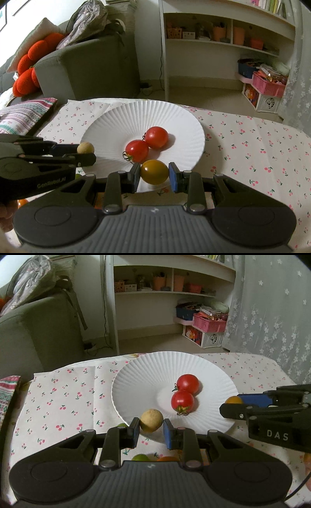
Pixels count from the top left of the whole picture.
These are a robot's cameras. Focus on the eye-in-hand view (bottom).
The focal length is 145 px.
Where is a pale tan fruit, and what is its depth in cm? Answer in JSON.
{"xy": [151, 420], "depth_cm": 14.4}
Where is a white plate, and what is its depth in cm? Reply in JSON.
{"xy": [135, 376], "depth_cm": 26.3}
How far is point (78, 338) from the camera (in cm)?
78.4
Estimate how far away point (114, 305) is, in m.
0.686
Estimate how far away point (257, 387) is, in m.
0.292
